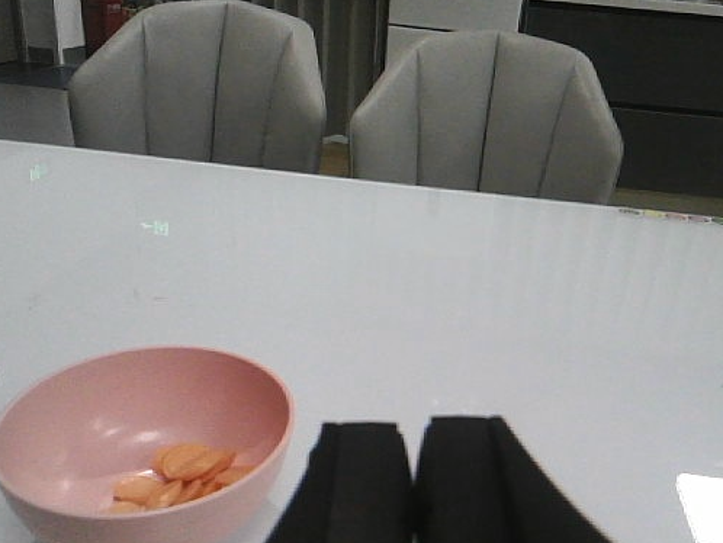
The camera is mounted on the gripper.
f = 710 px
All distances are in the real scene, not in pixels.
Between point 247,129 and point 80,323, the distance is 0.910 m.
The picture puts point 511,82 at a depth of 1.300 m.
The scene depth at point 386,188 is 0.907 m.
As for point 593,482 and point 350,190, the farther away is point 350,190.
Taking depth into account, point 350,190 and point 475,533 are 0.805 m apart.
